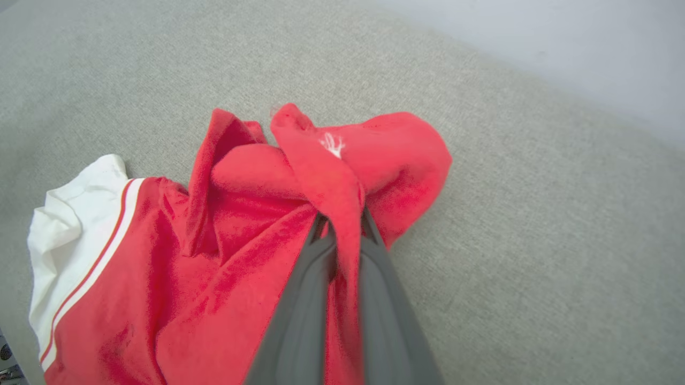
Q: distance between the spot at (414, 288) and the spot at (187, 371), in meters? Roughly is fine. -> 0.15 meters
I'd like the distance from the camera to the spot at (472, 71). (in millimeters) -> 260 millimeters
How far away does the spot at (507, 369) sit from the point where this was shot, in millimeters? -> 156 millimeters
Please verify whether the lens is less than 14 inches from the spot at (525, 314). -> yep
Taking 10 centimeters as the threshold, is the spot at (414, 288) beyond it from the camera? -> yep
